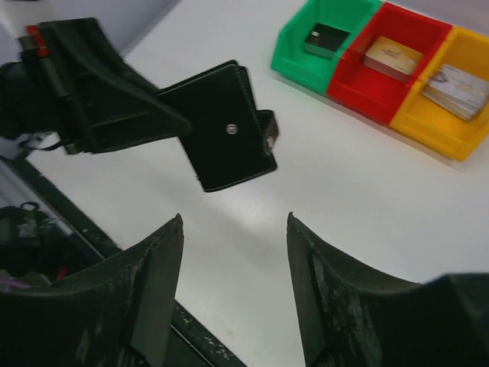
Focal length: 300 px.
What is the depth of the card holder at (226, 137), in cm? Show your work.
Actual size ~ 10.1 cm
Edge pixels: (203, 72), (249, 180)
Apparent size = sqrt((249 - 203)**2 + (180 - 72)**2) = 117 px
Distance = focal length * actual size / apparent size = 300 * 10.1 / 117 = 25.9 cm
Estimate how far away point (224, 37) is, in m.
0.654
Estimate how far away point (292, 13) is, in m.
0.645
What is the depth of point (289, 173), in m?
0.517
